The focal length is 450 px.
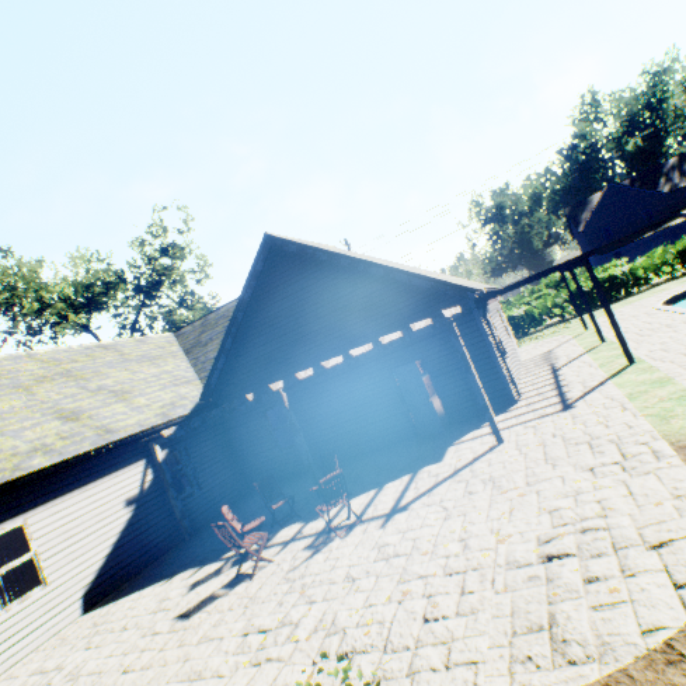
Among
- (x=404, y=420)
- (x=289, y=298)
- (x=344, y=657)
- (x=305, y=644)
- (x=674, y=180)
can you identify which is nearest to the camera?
(x=344, y=657)

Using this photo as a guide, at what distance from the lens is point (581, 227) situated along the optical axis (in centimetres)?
5921

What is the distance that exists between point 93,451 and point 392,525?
843 cm

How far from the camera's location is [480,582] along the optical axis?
527 cm

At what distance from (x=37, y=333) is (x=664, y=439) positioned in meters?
35.7

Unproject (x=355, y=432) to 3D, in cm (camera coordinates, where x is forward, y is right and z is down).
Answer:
(1472, 44, 291)

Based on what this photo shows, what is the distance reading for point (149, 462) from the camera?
1364 cm

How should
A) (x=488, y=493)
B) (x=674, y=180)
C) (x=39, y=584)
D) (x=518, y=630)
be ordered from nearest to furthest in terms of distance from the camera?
(x=518, y=630), (x=488, y=493), (x=39, y=584), (x=674, y=180)

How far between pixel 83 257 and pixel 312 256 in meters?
26.5

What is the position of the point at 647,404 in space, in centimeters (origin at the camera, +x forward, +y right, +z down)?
(838, 583, 118)

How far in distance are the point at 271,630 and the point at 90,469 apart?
26.4 feet

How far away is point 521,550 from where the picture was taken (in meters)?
5.53

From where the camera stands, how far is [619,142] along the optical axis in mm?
72415

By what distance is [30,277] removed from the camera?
3277cm

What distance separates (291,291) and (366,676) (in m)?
11.8

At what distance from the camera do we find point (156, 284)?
3764cm

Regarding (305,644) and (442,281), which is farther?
(442,281)

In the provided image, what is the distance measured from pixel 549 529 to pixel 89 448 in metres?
11.2

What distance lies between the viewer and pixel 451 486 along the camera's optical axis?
866cm

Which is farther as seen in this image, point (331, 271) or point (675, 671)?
point (331, 271)

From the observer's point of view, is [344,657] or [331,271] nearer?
[344,657]

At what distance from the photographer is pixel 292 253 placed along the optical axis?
48.7 ft

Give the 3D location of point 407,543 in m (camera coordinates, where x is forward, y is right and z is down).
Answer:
(7.08, 1.02, 3.13)
